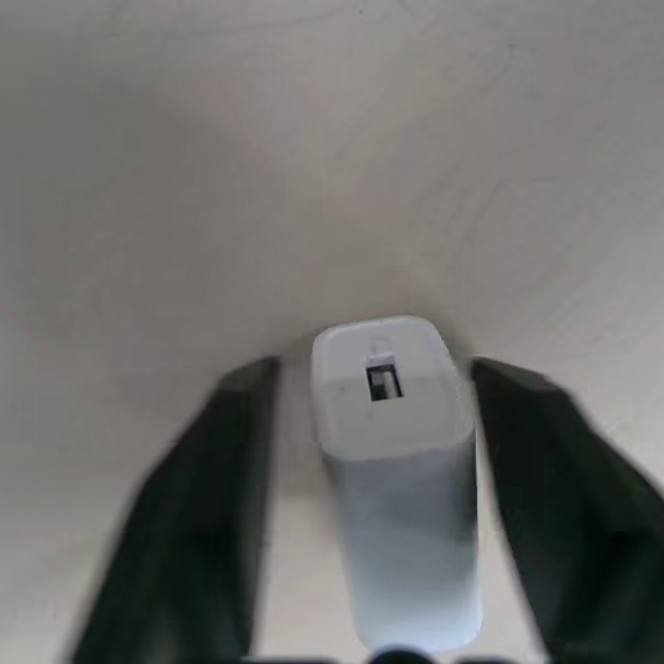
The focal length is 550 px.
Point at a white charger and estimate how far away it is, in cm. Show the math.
Location: (392, 394)
Opposite edges: (337, 495), (474, 475)
Apparent size = √((474 - 337)² + (495 - 475)²) = 138 px
Actual size ≈ 2.1 cm
Distance = focal length × actual size / apparent size = 550 × 2.1 / 138 = 8.4 cm
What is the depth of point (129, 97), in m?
0.085
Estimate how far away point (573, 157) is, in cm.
9.4
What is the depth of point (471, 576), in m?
0.091
